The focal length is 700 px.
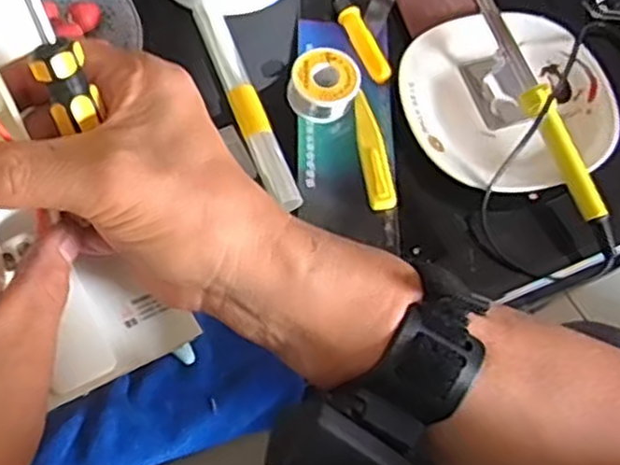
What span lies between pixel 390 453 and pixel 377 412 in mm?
17

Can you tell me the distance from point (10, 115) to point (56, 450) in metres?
0.278

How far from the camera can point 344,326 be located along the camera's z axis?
27.5 cm

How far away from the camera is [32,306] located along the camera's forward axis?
0.810ft

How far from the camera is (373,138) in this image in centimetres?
57.2

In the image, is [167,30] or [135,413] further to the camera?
[167,30]

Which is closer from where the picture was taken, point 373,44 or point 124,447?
point 124,447

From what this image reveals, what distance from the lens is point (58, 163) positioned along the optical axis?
23.3cm

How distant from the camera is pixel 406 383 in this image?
0.279m

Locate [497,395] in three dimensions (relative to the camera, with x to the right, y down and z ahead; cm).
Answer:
(7.0, 6.3, 28.4)

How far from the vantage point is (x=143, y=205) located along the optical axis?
0.788 feet

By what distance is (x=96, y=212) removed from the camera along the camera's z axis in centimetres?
23.7

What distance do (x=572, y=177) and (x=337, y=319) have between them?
346 millimetres

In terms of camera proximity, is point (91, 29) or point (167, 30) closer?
point (91, 29)

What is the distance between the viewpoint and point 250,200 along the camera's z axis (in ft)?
0.857

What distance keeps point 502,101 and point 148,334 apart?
404mm

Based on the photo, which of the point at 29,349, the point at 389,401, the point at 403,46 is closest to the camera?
the point at 29,349

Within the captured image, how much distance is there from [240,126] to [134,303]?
0.279m

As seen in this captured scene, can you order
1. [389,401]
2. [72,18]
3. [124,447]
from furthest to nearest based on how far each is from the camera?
1. [72,18]
2. [124,447]
3. [389,401]

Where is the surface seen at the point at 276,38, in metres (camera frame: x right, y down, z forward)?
(-0.032, -0.164, 0.611)

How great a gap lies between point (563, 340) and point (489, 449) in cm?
5.3

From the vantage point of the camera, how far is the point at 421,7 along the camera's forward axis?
0.628 meters

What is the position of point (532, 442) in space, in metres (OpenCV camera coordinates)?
(0.084, 0.083, 0.290)
